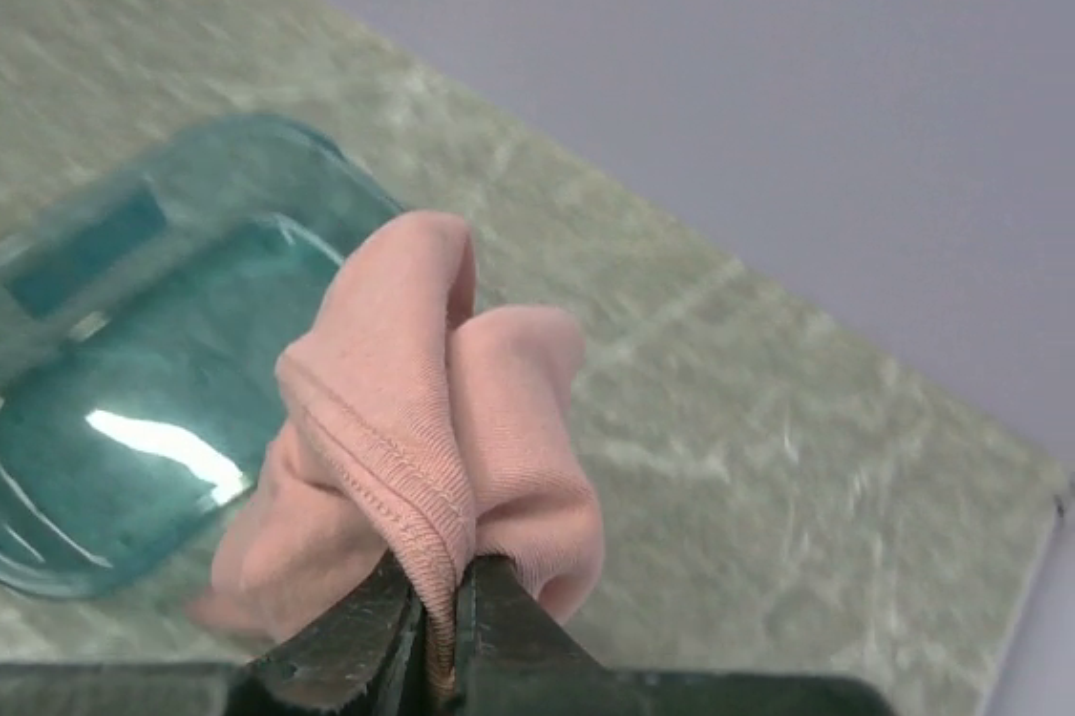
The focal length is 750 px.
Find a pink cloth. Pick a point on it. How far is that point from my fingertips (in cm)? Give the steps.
Where the fingertips would meet: at (451, 530), depth ~ 14.9 cm
Pink cloth: at (419, 449), depth ~ 12.7 cm
Ahead = object depth - fingertip depth = 12.7 - 14.9 = -2.2 cm
Right of the fingertips ~ -0.5 cm
Down from the fingertips ~ -1.6 cm
Straight-line distance = sqrt(ahead**2 + right**2 + down**2) = sqrt((-2.2)**2 + (-0.5)**2 + (-1.6)**2) = 2.8 cm
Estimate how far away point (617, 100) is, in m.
0.635
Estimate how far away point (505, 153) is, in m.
0.690
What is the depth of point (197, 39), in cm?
70.5
